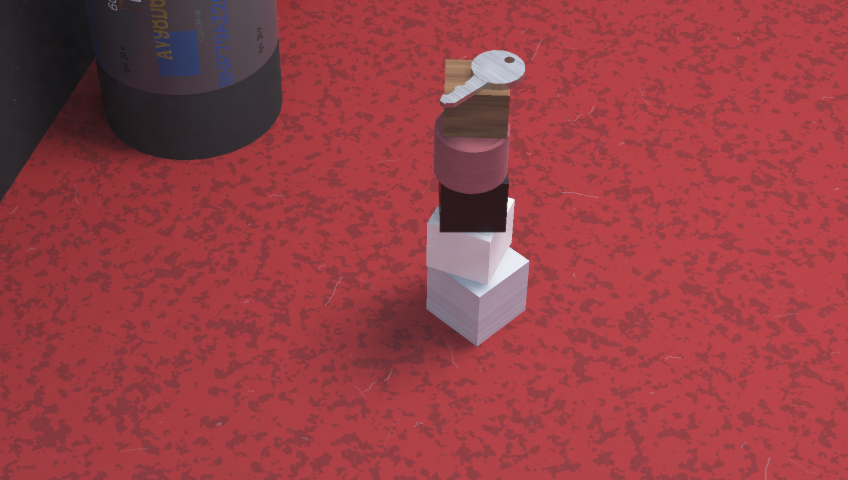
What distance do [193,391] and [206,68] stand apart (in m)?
0.155

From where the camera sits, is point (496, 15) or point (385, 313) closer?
point (385, 313)

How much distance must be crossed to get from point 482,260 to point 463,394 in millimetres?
56

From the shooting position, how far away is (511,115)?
0.765 metres

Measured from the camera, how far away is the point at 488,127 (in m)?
0.584

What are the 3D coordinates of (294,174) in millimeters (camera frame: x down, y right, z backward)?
(-31, -61, -732)

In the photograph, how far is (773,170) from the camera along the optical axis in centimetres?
73.8

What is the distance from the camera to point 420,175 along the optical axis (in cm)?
73.3

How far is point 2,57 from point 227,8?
0.103 metres

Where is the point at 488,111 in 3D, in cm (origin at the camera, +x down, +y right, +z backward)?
(-4.8, 2.4, -57.9)

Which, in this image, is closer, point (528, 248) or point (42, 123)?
point (528, 248)

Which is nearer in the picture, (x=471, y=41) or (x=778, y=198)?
(x=778, y=198)

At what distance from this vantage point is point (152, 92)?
2.332 ft

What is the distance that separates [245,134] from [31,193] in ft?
0.339

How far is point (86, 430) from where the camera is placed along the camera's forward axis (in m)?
0.622

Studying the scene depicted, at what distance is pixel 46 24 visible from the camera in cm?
73.0

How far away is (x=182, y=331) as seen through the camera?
66.0 centimetres
